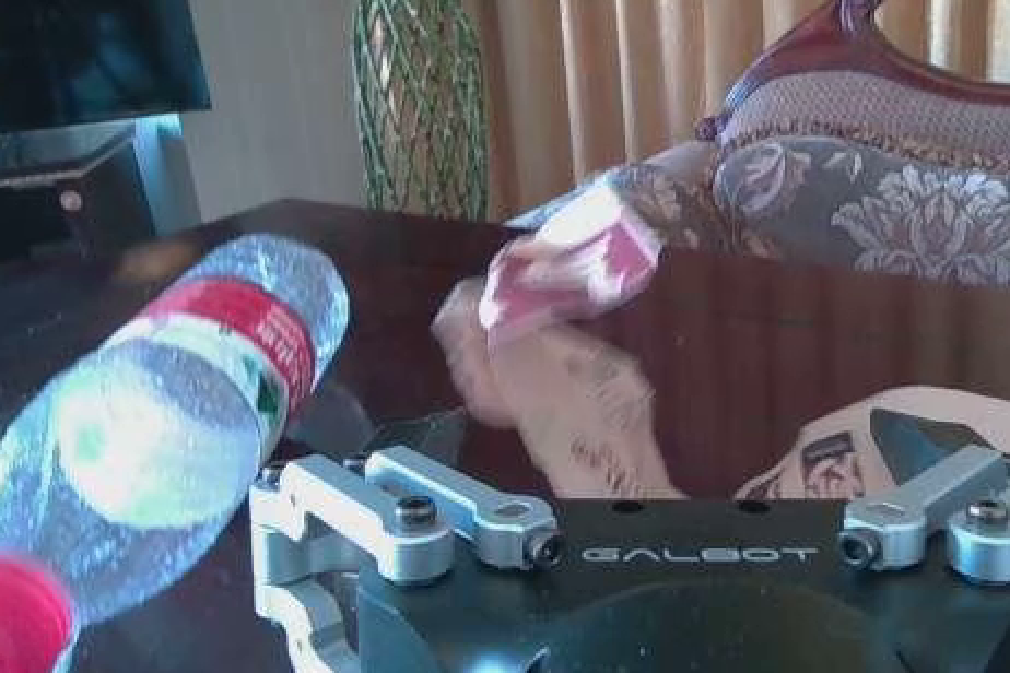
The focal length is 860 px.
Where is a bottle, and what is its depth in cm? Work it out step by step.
Pixel: (116, 479)
Endpoints: (41, 392), (193, 561)
Apparent size = √((193 − 41)² + (561 − 392)²) = 227 px
Actual size ≈ 6.0 cm
Depth = focal length × actual size ÷ apparent size = 860 × 6.0 ÷ 227 = 22.7 cm
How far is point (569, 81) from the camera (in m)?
2.553
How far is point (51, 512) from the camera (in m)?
0.197
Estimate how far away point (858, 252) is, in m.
1.321
